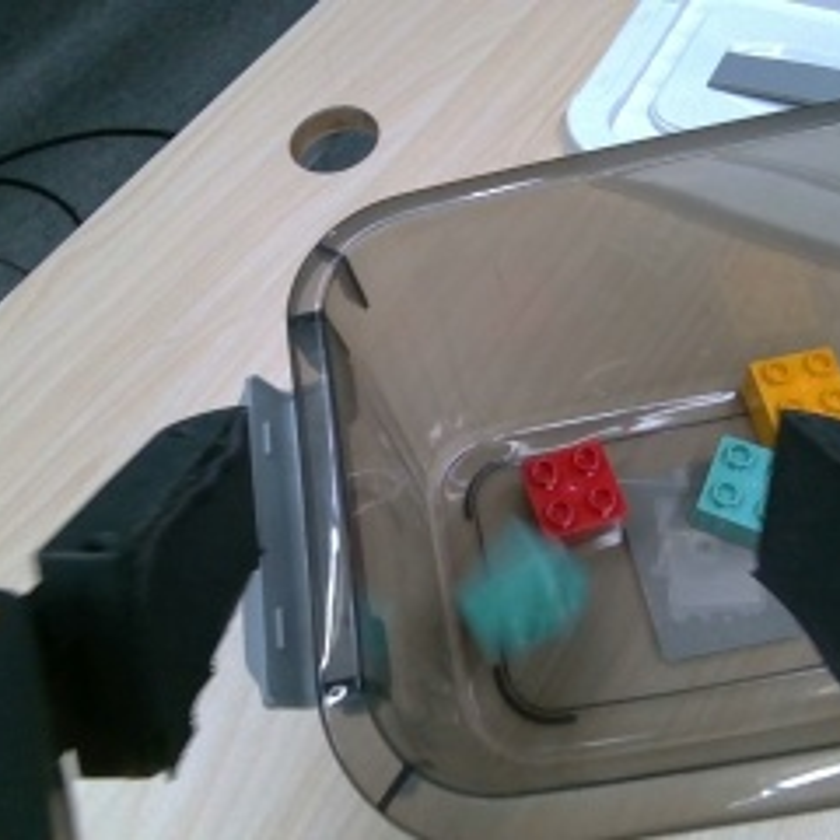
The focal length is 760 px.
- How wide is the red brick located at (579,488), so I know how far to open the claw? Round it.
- About 3 cm
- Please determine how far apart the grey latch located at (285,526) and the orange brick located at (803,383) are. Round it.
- About 20 cm
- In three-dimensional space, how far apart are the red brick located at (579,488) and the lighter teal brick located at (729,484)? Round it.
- About 5 cm
